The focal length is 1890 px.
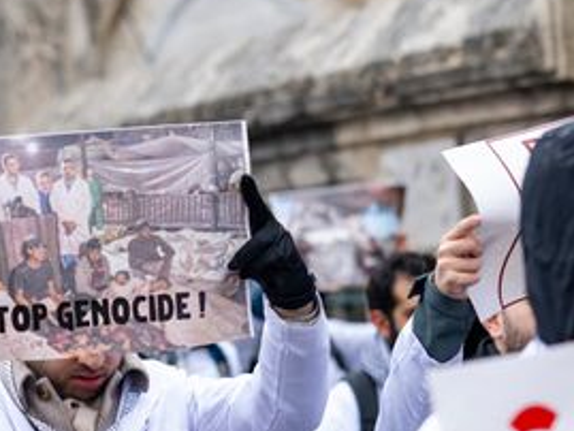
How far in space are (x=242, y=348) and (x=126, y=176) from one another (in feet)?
12.6

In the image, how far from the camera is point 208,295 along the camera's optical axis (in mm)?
4229

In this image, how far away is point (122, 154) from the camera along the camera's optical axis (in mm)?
4276

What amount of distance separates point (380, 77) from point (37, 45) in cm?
527

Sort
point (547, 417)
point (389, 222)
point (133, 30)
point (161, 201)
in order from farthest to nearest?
1. point (133, 30)
2. point (389, 222)
3. point (161, 201)
4. point (547, 417)

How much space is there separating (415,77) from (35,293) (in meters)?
4.77

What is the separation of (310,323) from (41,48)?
9899mm

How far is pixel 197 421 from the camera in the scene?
14.2 ft

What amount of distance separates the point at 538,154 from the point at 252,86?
708 cm

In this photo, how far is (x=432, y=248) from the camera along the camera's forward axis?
351 inches

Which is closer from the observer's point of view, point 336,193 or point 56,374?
point 56,374

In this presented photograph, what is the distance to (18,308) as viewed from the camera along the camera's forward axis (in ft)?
13.7

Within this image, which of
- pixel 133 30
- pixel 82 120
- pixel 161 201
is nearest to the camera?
pixel 161 201

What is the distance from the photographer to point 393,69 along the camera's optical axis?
8.87m

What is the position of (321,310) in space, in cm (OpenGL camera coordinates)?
(7, -21, -413)

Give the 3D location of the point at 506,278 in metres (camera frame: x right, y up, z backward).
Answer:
(0.46, -0.13, -4.01)

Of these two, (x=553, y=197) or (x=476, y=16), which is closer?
(x=553, y=197)

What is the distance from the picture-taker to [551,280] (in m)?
2.69

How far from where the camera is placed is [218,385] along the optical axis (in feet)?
14.5

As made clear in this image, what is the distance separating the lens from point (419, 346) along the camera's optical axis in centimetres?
405

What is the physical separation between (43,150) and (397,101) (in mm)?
4742

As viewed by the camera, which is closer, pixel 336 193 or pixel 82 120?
pixel 336 193

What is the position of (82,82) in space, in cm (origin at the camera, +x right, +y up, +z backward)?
(-151, 98, -1386)
